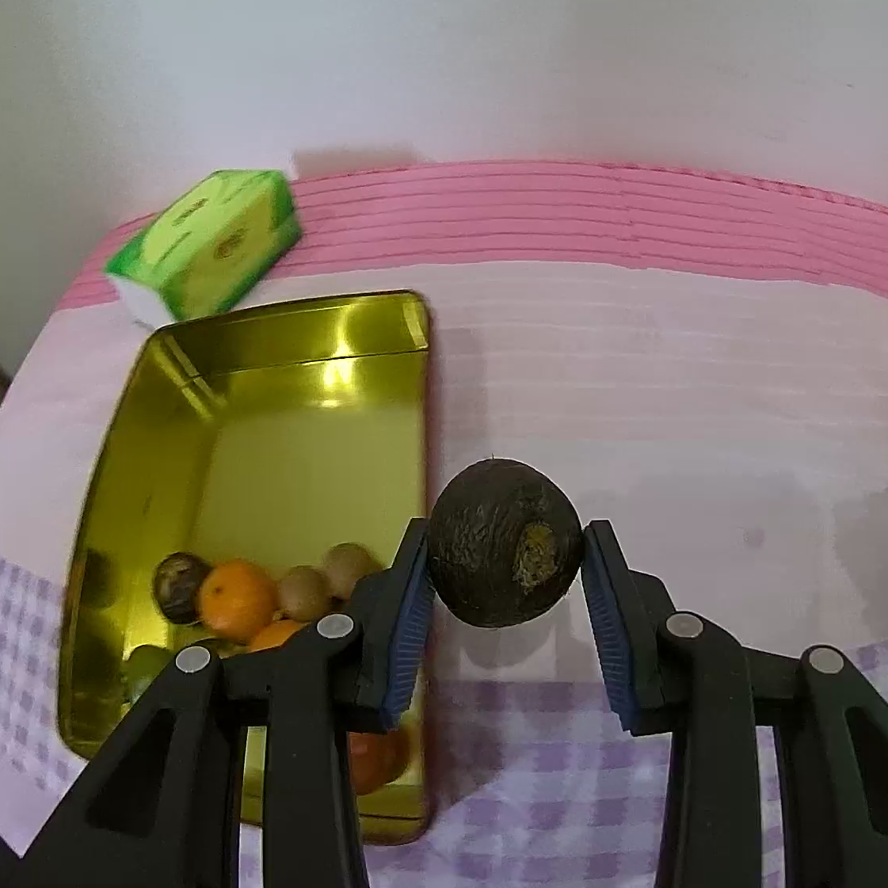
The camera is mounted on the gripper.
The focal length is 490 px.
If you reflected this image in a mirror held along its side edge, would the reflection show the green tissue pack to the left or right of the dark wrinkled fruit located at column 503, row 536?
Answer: Right.
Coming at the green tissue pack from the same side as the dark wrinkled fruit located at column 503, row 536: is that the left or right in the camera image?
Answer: Right.
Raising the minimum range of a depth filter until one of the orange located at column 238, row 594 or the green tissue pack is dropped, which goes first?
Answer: The orange.
